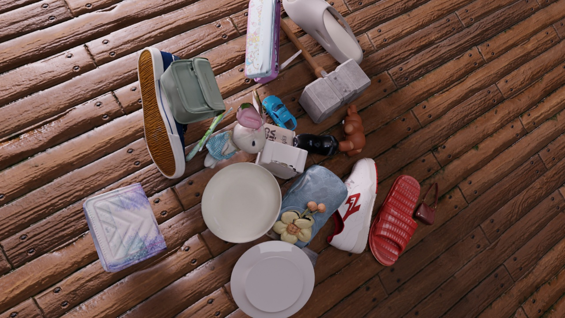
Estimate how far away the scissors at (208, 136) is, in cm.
89.4
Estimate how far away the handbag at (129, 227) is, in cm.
83.8
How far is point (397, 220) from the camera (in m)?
1.00
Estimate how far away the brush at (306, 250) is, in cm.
95.6
